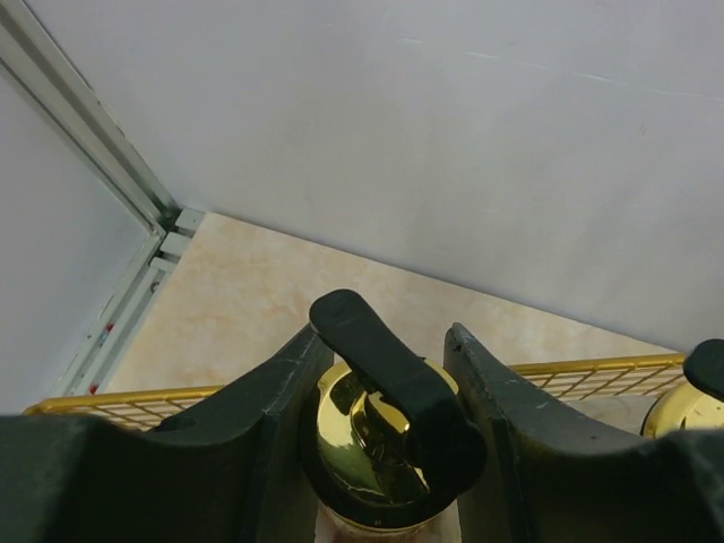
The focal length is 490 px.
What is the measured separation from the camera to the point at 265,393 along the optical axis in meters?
0.091

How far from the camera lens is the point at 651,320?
0.368 meters

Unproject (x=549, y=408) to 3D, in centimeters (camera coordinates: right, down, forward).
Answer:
(3.2, 2.3, 8.2)

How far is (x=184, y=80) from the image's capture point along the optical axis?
0.323 meters

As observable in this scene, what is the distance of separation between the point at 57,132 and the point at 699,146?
430mm

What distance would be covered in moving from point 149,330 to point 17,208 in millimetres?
136

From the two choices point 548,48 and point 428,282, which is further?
point 428,282

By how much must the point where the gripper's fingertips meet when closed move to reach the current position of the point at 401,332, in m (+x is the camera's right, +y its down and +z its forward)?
(0.026, 0.032, 0.264)

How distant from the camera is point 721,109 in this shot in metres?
0.201

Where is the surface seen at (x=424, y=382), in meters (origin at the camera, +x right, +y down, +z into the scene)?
(0.012, 0.021, 0.091)

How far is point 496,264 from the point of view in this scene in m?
0.380

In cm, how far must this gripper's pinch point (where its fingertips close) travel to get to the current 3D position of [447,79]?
15.4

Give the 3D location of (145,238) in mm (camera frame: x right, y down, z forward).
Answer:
(-219, -34, 504)

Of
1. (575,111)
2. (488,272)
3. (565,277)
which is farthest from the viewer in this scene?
(488,272)

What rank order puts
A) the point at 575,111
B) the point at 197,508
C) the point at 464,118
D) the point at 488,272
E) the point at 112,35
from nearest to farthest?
the point at 197,508
the point at 575,111
the point at 464,118
the point at 112,35
the point at 488,272

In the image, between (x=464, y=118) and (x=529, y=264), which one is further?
(x=529, y=264)

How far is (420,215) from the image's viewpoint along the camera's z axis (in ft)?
1.188

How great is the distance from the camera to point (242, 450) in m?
0.062

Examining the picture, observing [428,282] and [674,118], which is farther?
[428,282]

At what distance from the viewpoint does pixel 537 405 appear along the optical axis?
8.3 cm

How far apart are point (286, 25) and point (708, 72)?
0.196 meters

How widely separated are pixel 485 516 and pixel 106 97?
403 millimetres

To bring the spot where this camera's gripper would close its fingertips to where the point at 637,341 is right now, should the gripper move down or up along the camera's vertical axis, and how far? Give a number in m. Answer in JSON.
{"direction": "down", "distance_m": 0.039}

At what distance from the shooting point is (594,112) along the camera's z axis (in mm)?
228

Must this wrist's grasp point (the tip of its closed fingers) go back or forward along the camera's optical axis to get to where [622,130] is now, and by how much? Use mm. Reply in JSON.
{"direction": "forward", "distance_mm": 81}

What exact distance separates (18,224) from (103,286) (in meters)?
0.115

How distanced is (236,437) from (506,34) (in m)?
0.208
